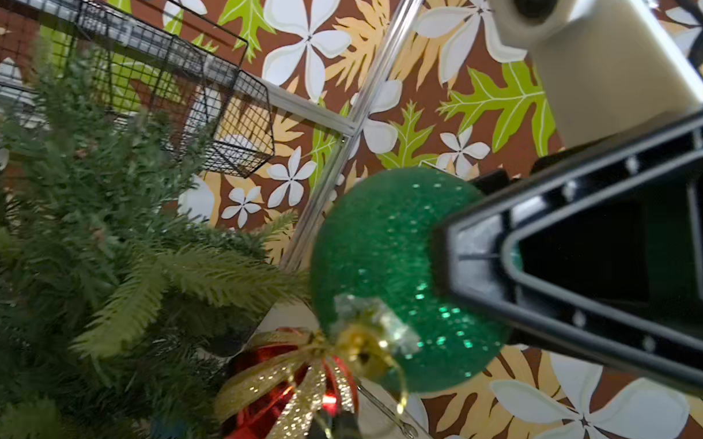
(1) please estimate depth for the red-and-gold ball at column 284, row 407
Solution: 179 mm
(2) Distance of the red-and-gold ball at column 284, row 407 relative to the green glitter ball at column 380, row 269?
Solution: 123 mm
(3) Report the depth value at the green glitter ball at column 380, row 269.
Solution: 86 mm
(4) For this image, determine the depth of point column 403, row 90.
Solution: 868 mm
